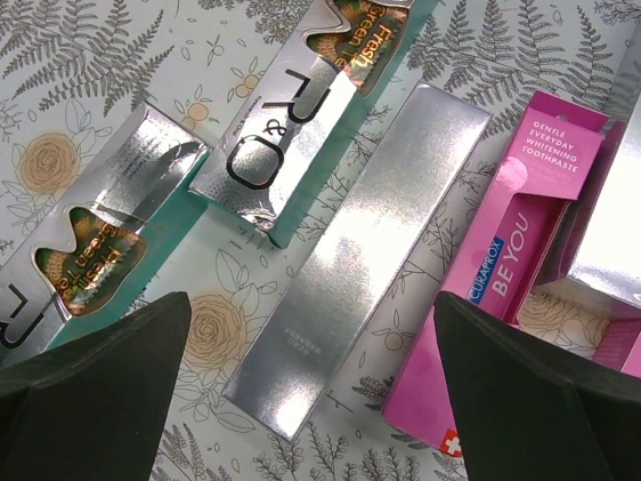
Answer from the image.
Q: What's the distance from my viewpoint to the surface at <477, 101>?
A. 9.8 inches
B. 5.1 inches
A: A.
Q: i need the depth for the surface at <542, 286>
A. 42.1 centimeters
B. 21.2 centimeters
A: B.
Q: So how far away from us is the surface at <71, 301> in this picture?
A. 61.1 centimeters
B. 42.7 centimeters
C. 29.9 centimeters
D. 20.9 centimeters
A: D.
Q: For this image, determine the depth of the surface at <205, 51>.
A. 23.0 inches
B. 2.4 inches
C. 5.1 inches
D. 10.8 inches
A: D.
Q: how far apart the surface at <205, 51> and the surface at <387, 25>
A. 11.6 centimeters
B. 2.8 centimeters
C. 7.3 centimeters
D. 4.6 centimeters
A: A.
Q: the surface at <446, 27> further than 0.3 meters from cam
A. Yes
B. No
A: B.
